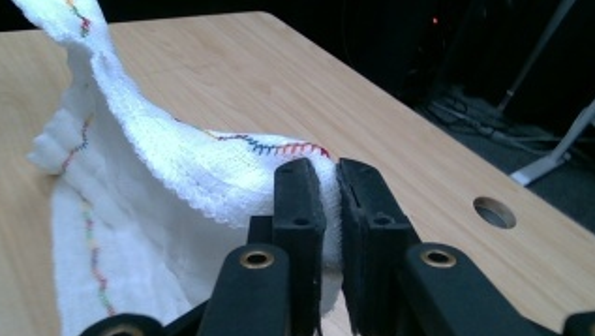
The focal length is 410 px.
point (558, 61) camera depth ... 194 cm
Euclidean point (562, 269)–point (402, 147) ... 21 cm
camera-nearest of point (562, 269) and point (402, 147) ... Point (562, 269)
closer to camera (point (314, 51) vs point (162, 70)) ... Point (162, 70)
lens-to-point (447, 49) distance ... 190 cm
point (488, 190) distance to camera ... 49 cm
